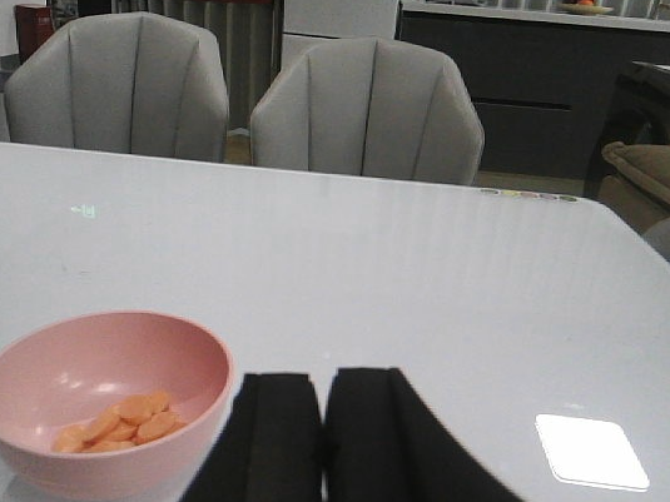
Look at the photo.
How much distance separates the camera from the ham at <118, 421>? The depth is 36.1 centimeters.
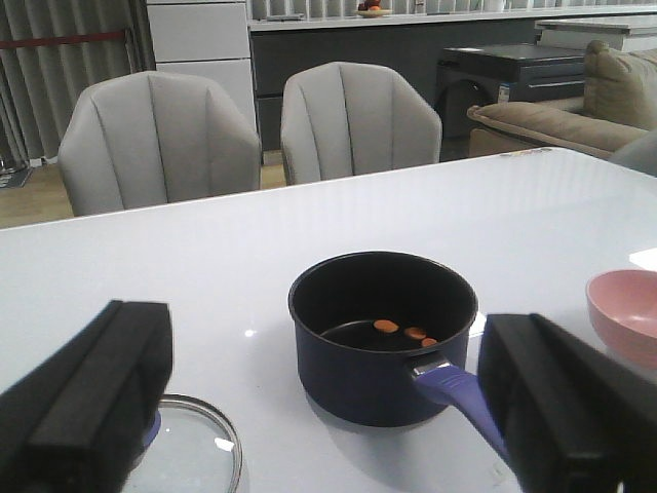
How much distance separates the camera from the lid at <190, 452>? The depth is 41.0 centimeters.
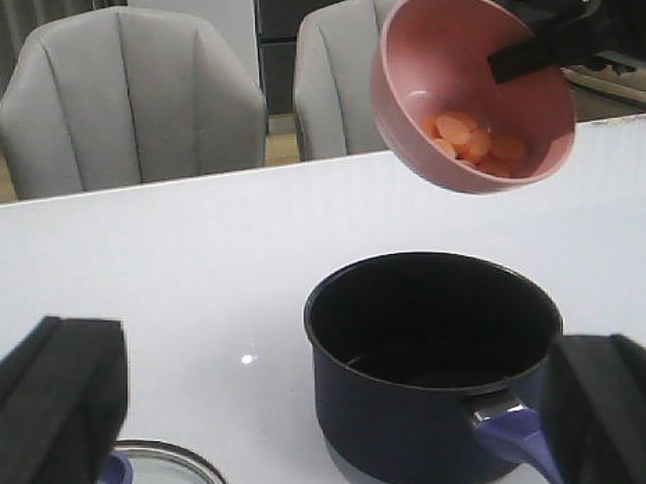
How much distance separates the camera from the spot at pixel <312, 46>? The depth is 134.5 centimeters.
